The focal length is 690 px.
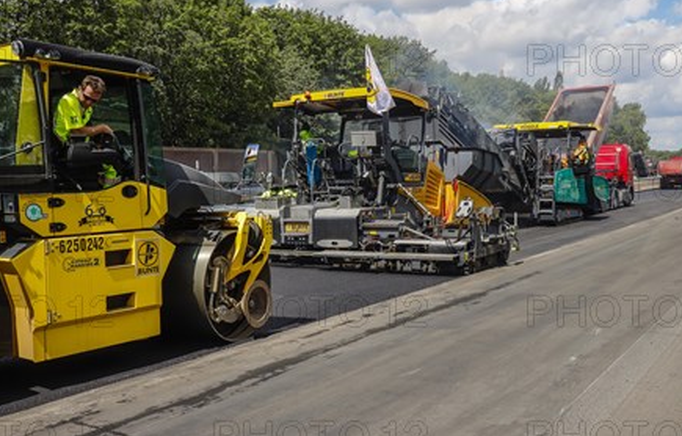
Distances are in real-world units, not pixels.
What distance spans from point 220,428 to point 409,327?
3.07m

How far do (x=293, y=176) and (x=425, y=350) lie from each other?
6.03m

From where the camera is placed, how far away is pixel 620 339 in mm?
6289

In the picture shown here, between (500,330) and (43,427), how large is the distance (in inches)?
165

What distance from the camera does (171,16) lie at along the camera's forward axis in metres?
29.5

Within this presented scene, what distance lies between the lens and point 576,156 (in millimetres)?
20010

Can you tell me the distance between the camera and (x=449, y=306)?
7.93 metres

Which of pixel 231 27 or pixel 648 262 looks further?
pixel 231 27

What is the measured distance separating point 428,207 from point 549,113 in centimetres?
1742

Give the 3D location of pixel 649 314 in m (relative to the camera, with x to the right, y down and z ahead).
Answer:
(3.36, 1.05, 7.37)

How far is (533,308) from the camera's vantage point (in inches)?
306

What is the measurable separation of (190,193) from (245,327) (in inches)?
53.3

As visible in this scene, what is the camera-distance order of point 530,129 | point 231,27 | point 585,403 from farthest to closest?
1. point 231,27
2. point 530,129
3. point 585,403

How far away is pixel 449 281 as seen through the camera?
32.2 feet

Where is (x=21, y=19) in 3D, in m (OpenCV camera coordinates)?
(-10.43, -6.48, 22.84)

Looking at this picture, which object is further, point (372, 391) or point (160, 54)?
point (160, 54)

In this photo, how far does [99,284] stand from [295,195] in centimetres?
645

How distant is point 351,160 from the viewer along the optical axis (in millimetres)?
10943

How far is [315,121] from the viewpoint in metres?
11.6

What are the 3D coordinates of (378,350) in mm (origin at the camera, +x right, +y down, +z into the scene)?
(331, 1157, 6004)

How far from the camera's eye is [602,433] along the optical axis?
4061 millimetres

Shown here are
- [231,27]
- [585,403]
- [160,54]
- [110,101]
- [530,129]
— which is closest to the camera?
[585,403]

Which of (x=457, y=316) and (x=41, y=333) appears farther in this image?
(x=457, y=316)
